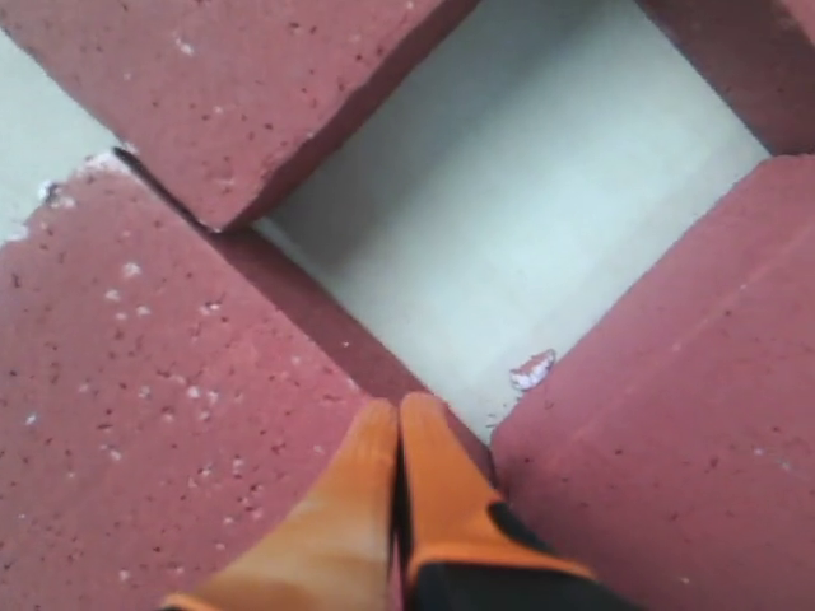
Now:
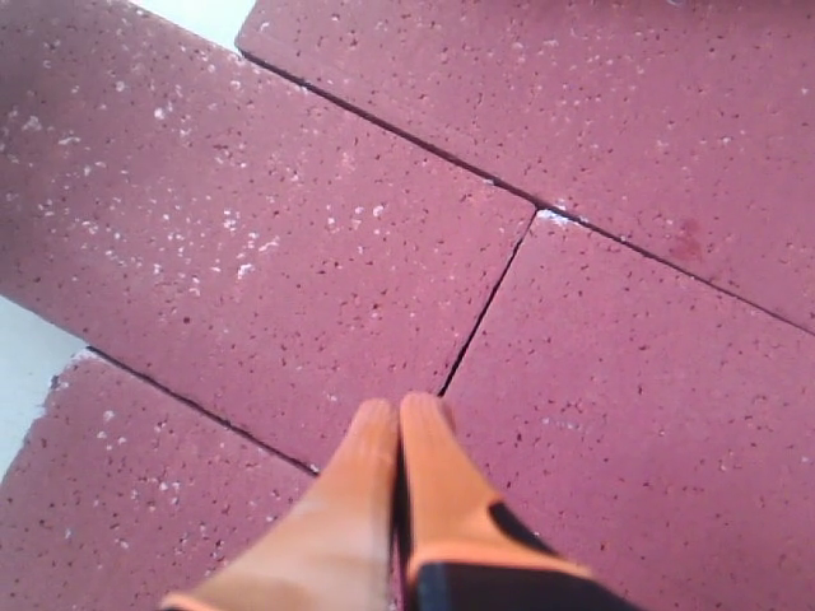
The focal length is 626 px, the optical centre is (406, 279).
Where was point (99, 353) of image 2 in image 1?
[136, 166]
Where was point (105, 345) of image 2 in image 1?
[145, 153]
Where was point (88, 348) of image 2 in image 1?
[117, 152]
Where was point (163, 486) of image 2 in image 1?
[193, 392]
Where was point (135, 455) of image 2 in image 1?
[160, 337]
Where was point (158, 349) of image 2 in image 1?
[229, 192]
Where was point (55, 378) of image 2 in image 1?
[53, 187]
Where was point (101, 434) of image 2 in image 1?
[112, 294]
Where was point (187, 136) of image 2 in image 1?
out of view
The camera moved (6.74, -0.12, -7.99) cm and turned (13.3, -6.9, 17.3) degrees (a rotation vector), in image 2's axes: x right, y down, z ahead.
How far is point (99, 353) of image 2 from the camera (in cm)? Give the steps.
In image 1: (136, 166)
Lens distortion: small
Without the rotation = (136, 166) rotated by (-13.3, 6.9, -17.3) degrees = (222, 383)
Shift in x = 222 - 99 = 123 px
Pixels from centre = 222 - 406 = -184 px
Depth = (focal length * move right - pixels from centre * move ahead) / shift = (626 * 6.74 - (-184) * (-7.99)) / 123 = (4219.24 - 1470.16) / 123 = 2749.08 / 123 = 22.4 cm
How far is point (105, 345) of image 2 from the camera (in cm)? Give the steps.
In image 1: (145, 153)
Lens distortion: small
Without the rotation = (145, 153) rotated by (-13.3, 6.9, -17.3) degrees = (227, 368)
Shift in x = 227 - 105 = 122 px
Pixels from centre = 227 - 406 = -179 px
Depth = (focal length * move right - pixels from centre * move ahead) / shift = (626 * 6.74 - (-179) * (-7.99)) / 122 = (4219.24 - 1430.21) / 122 = 2789.03 / 122 = 22.9 cm
